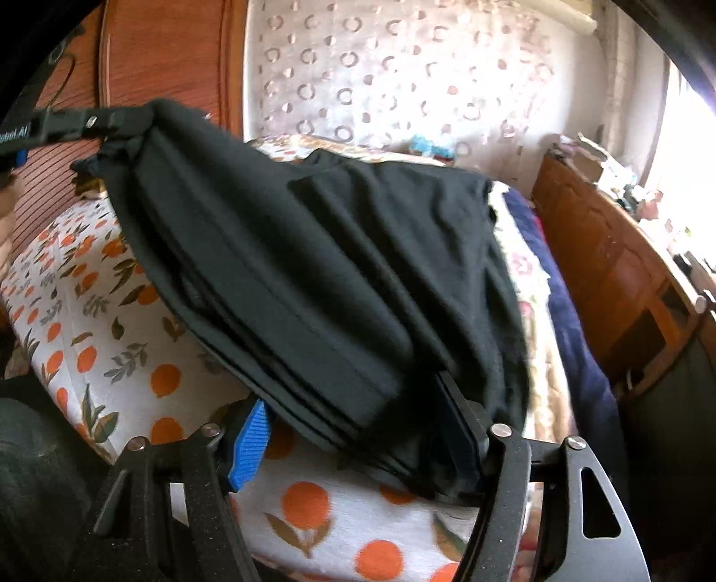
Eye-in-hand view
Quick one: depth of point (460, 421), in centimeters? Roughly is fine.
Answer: 8 cm.
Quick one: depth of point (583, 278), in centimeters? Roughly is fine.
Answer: 106 cm.
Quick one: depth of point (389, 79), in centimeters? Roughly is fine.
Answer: 145 cm.
